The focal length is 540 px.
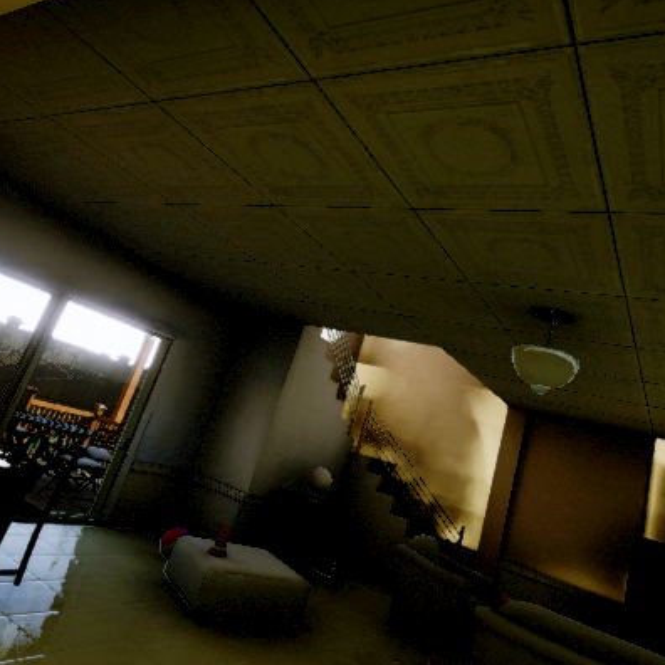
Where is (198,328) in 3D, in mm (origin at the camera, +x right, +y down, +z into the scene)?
(-1629, -90, 6851)

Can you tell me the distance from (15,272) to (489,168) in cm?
448

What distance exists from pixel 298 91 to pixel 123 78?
933mm

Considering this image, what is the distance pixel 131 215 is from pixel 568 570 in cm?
680

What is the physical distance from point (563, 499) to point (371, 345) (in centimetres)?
405

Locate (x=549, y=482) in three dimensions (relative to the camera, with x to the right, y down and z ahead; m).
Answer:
(3.09, 2.09, 7.56)

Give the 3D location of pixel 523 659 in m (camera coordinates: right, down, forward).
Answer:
(1.23, 2.06, 3.53)

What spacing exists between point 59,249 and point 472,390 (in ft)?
20.0

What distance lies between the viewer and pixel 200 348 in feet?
22.7

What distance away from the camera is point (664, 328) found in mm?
3354

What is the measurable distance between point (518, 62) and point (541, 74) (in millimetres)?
90

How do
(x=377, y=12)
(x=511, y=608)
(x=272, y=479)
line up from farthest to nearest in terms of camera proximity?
(x=272, y=479) > (x=511, y=608) > (x=377, y=12)

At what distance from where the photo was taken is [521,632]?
3.55 meters

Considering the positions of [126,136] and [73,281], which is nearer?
[126,136]

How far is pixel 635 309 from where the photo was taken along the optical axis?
10.6 ft

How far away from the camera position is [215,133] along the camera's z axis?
2766mm

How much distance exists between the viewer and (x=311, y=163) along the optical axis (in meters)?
2.75

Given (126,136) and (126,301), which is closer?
(126,136)

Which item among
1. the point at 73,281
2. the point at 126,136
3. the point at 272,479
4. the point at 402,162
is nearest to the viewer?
the point at 402,162

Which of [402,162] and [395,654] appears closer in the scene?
[402,162]

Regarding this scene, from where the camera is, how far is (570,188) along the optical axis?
2.21 m

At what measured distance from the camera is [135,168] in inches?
142

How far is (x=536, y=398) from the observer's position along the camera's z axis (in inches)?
273
